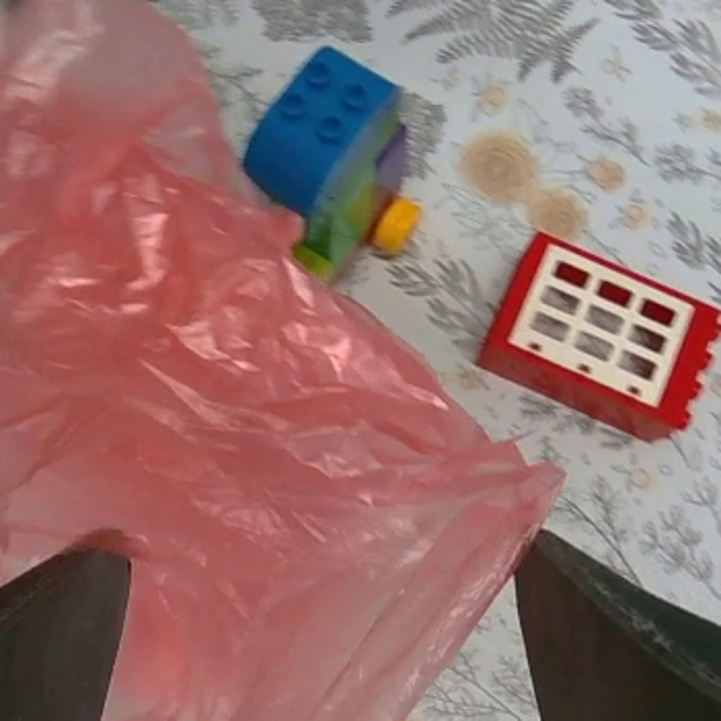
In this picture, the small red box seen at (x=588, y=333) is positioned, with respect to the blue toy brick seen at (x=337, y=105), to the right.
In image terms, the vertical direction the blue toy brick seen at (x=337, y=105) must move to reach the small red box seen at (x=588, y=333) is down.
